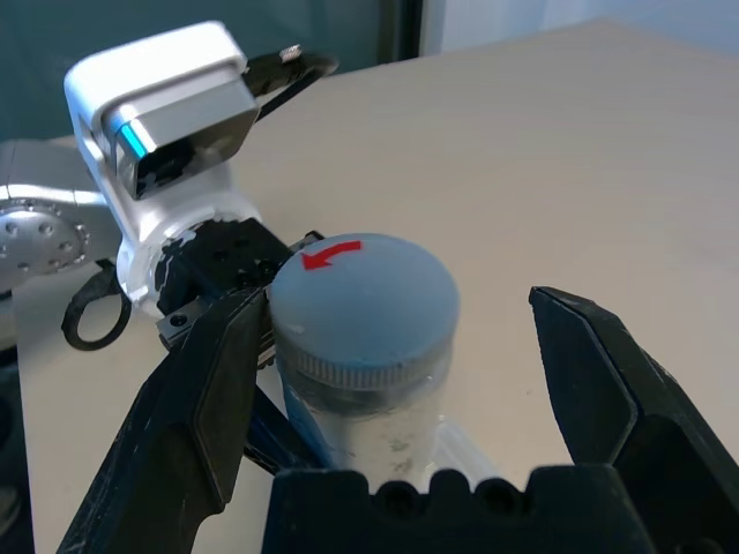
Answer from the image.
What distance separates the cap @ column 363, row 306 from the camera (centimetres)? 12.8
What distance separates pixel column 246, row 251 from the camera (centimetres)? 18.9
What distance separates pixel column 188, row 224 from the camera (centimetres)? 19.9
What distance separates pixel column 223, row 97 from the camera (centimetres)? 15.0
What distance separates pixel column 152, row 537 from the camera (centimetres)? 6.7
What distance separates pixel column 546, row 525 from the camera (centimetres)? 5.5
